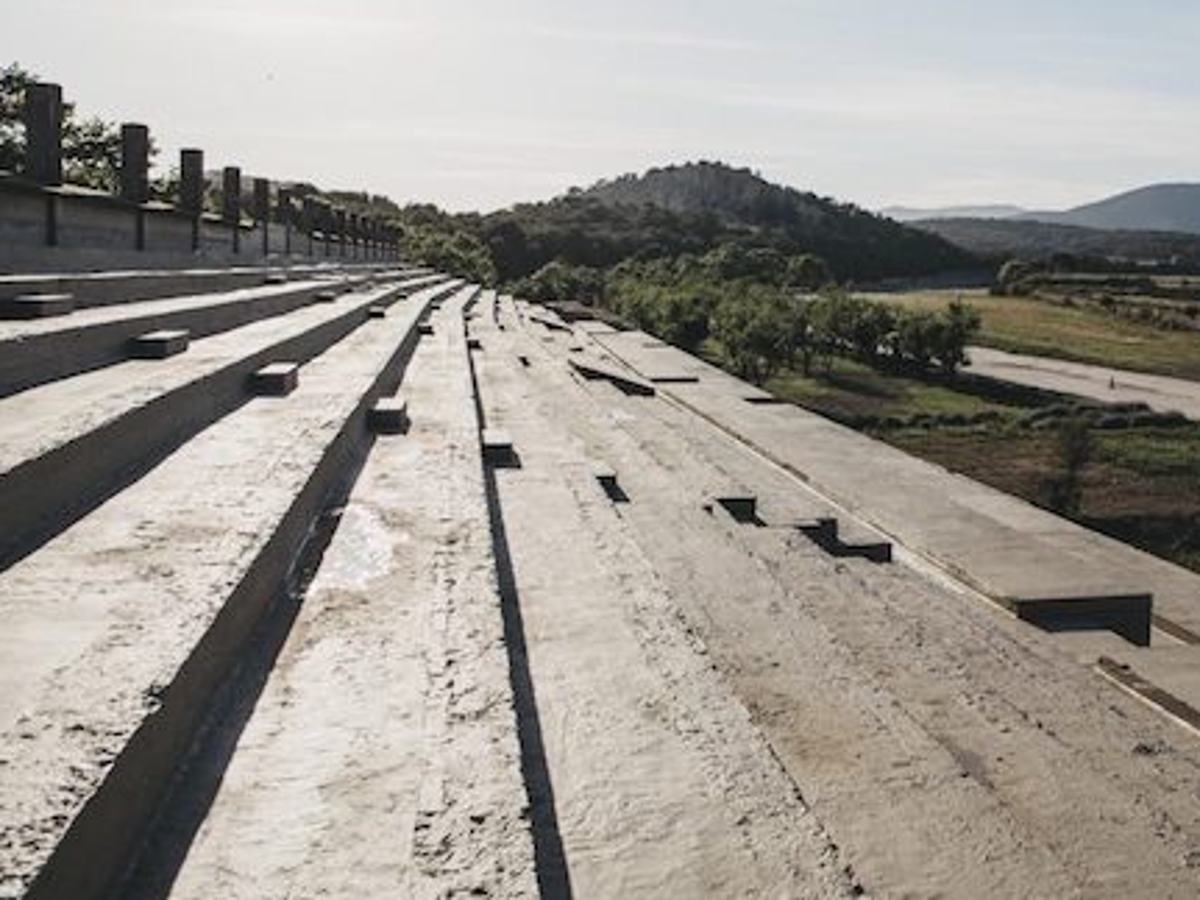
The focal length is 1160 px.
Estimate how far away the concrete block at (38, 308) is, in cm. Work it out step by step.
Edge pixels: (2, 306), (74, 306)
Actual size ≈ 31.5 cm
Size in pixels = 74 - 2 = 72 px
Depth = focal length × actual size / size in pixels = 1160 × 31.5 / 72 = 507.5 cm
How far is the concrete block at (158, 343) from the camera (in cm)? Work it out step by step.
Edge pixels: (126, 345), (190, 344)
Actual size ≈ 30.2 cm
Size in pixels = √((190 - 126)² + (345 - 344)²) = 64 px
Depth = focal length × actual size / size in pixels = 1160 × 30.2 / 64 = 547.4 cm
